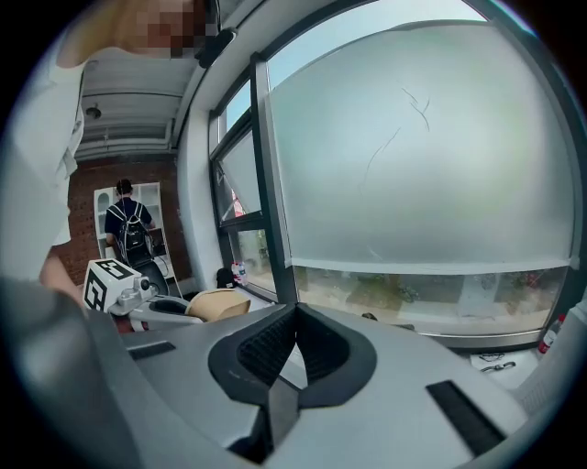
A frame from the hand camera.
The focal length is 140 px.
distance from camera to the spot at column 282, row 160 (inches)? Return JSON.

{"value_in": 31.3}

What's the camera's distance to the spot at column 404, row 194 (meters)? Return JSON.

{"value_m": 0.446}

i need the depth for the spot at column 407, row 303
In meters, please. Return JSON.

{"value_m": 0.518}

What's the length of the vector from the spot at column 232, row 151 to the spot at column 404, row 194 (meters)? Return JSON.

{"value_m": 1.449}

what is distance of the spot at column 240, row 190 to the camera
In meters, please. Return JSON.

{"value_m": 1.187}

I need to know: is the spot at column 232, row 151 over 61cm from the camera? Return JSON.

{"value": true}

